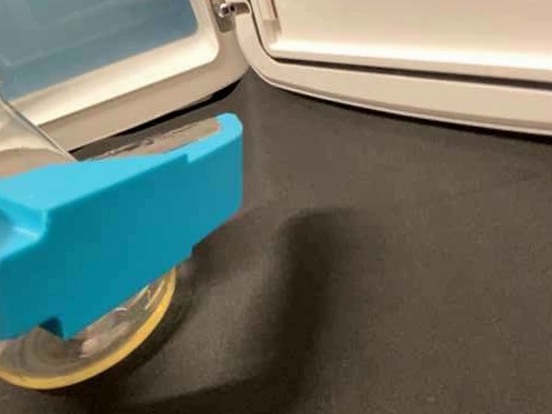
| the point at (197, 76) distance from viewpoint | 13.8 inches. |
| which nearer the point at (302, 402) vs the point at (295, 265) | The point at (302, 402). |
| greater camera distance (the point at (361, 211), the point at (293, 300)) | The point at (361, 211). |
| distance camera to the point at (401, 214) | 7.9 inches. |
